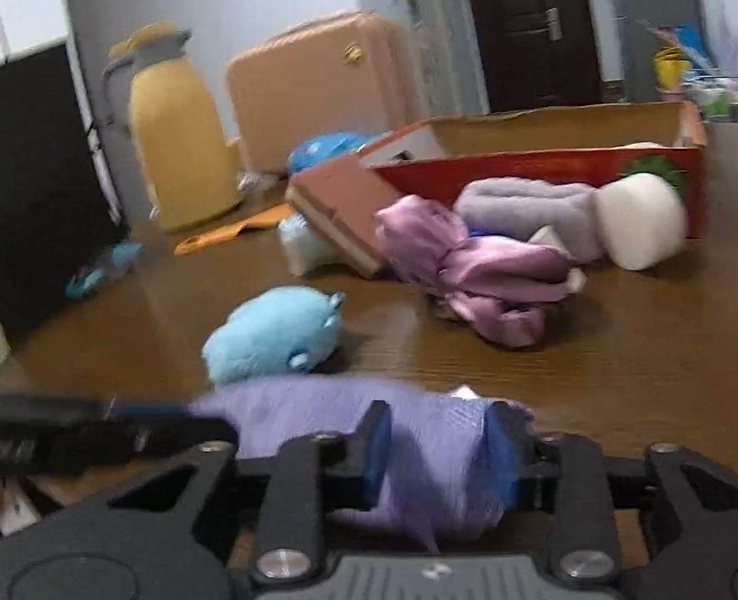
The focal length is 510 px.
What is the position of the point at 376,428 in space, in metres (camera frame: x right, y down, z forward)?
(0.001, 0.030, 0.119)

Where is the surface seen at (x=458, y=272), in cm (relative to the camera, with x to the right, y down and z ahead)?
(4.9, -1.5, 27.8)

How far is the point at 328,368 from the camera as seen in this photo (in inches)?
12.01

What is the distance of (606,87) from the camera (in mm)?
4153

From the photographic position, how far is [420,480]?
153 mm

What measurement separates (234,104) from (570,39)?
172.25 inches

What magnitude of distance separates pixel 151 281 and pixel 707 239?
561mm

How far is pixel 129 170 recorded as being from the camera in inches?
164.50

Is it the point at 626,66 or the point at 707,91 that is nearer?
the point at 707,91

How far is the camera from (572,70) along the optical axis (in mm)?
4218

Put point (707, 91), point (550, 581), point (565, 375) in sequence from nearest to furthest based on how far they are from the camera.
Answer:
point (550, 581)
point (565, 375)
point (707, 91)

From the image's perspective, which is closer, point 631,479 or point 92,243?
point 631,479

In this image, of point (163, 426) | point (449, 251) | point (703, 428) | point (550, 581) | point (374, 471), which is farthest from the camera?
point (449, 251)

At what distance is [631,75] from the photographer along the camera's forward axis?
2641 millimetres

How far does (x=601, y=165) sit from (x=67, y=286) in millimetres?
634

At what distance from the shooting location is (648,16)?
7.845ft

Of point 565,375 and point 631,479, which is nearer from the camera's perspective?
point 631,479

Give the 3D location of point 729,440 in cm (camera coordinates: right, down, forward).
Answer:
(14.5, 5.9, 16.7)

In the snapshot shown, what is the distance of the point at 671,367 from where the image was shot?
0.716 ft

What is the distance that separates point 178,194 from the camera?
730 millimetres

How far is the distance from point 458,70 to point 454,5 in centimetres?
66.4

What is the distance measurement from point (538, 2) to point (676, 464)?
507.9 centimetres

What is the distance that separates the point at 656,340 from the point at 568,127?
381mm
